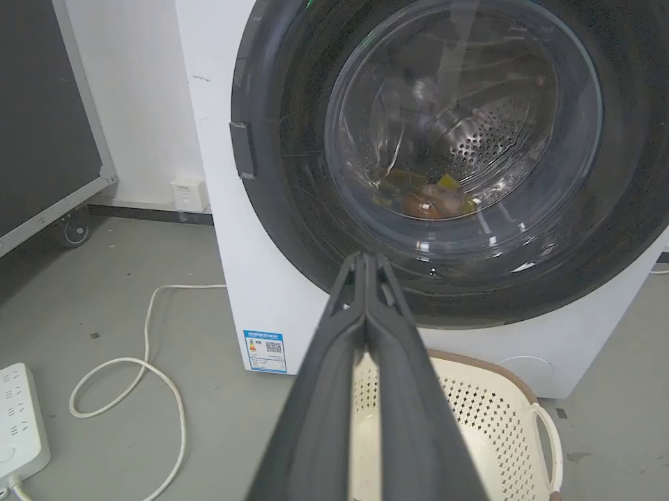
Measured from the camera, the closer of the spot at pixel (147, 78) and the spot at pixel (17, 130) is the spot at pixel (17, 130).
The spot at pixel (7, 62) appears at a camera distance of seventy-six centimetres.
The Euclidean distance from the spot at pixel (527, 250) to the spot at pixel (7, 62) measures one hundred ten centimetres.
